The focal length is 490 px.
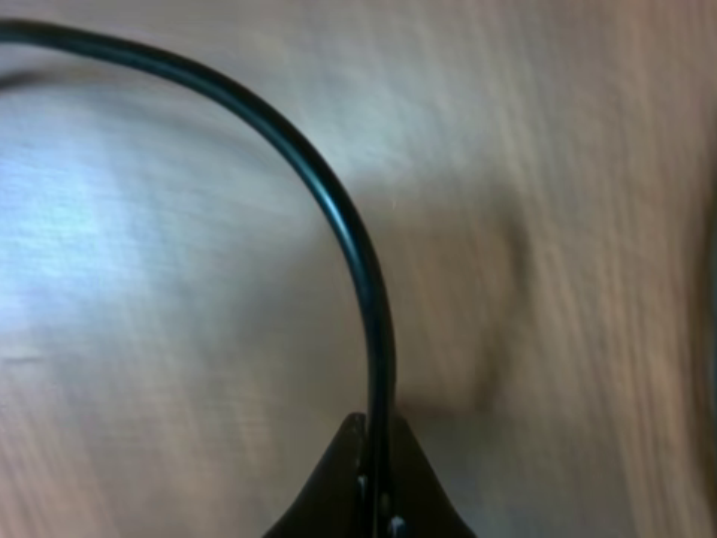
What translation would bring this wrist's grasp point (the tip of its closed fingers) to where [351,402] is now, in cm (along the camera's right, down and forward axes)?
(-0.5, -0.6, 0.6)

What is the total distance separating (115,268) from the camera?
10.1 centimetres

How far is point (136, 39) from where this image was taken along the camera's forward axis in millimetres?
97

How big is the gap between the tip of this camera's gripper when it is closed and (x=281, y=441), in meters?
0.021

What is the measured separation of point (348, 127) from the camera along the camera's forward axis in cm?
9.6

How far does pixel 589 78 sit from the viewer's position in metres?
0.094

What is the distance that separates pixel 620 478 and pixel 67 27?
0.146 m

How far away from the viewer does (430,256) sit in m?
0.098

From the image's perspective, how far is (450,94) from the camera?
0.095 metres

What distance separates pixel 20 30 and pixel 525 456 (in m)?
0.132

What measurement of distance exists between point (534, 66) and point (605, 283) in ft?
0.151

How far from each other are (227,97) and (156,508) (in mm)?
87

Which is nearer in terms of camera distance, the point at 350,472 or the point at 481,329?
the point at 350,472

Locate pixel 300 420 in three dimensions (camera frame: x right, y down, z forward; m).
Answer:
(-0.012, 0.032, 0.102)

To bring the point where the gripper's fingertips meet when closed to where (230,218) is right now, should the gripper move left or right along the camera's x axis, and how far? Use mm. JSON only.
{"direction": "left", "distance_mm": 29}

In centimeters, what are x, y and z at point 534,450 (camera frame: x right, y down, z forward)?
(3.7, 3.9, 10.1)

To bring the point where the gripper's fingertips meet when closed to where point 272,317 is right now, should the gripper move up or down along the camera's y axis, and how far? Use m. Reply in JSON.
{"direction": "up", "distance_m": 0.024}

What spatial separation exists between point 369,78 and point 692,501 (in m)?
0.113

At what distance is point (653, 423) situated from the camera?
0.099 meters

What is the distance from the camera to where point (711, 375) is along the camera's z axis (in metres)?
0.098

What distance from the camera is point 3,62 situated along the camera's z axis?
0.098m

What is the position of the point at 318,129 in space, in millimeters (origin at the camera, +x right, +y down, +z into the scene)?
(-8, -28, 97)

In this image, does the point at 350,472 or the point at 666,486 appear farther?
the point at 666,486
